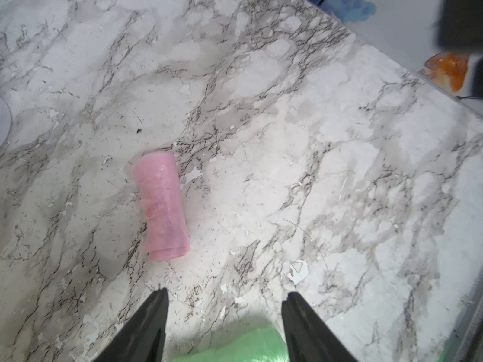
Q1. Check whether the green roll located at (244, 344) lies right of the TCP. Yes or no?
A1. Yes

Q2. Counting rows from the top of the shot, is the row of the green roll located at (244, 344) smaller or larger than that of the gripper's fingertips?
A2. Larger

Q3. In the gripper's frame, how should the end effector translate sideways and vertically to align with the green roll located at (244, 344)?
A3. 2.0cm to the right, 12.3cm down

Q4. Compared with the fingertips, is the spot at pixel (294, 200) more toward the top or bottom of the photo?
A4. Top

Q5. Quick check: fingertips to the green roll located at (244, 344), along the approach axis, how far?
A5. 4.4cm

